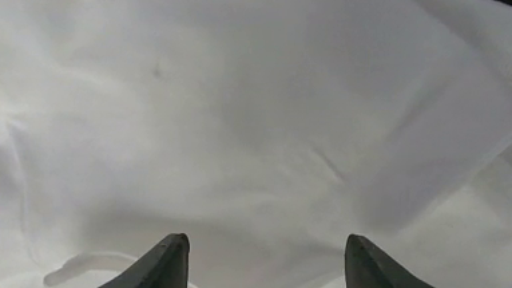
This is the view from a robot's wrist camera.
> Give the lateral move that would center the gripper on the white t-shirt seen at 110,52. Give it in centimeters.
Left: 5.1cm
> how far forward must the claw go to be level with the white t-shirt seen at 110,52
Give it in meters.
Approximately 0.061m
